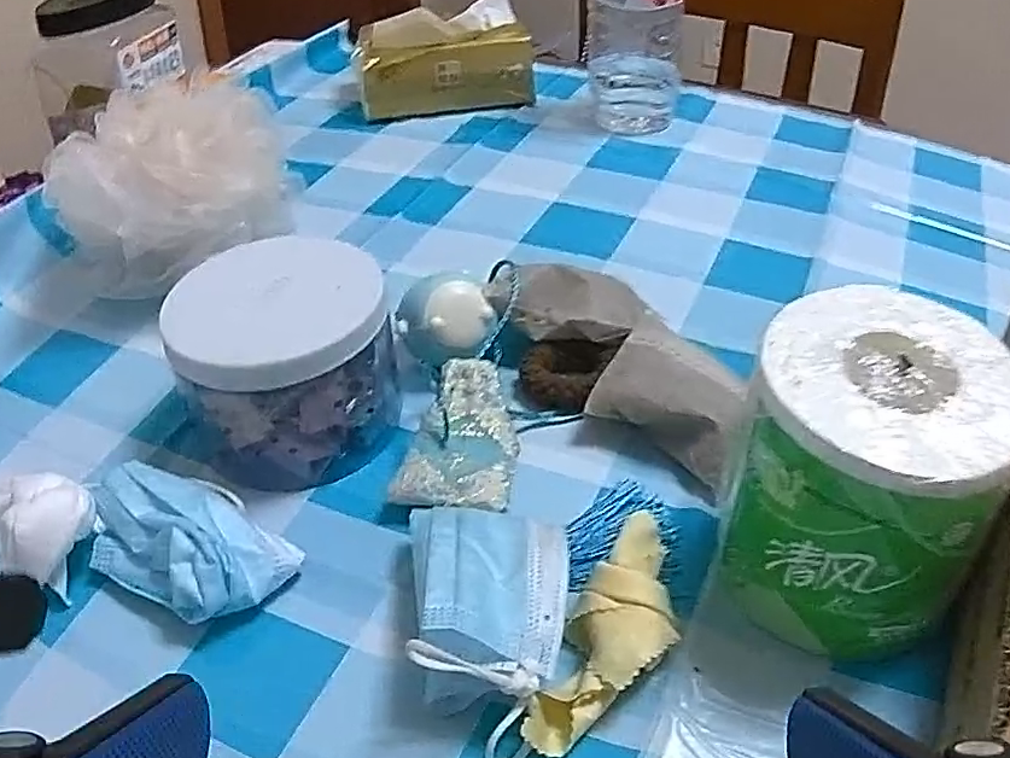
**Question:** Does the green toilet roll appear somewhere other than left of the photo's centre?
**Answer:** yes

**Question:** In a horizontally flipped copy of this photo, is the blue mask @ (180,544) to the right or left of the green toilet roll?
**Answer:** right

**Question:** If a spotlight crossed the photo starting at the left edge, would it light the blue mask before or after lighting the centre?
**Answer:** before

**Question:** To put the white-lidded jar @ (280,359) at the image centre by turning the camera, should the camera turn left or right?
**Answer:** left

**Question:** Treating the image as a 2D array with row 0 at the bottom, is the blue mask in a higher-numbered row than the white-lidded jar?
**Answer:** no

